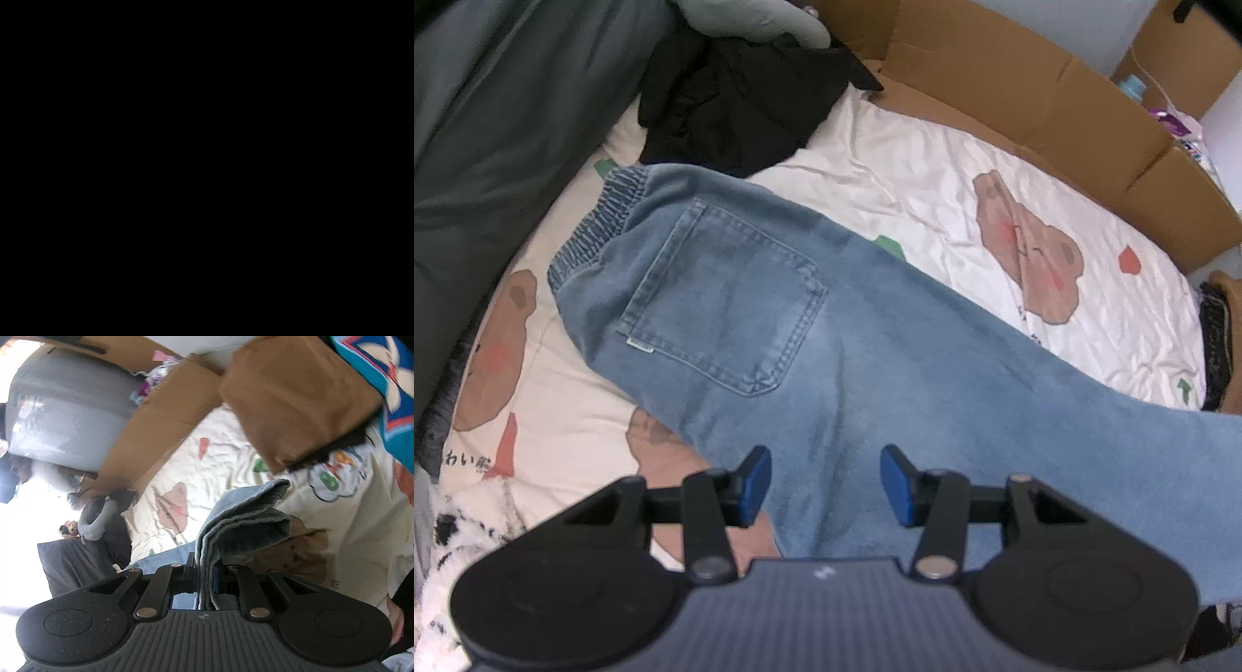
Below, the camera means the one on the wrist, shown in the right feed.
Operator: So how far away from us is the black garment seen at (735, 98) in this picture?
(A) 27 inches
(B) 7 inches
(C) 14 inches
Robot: C
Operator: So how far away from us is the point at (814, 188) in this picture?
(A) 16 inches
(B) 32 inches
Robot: A
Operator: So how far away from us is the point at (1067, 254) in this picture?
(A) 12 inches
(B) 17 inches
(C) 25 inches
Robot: B
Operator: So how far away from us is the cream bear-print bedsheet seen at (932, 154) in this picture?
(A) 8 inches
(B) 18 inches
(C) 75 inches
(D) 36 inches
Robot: B
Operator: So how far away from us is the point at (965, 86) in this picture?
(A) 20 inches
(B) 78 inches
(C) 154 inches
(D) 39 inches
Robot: A
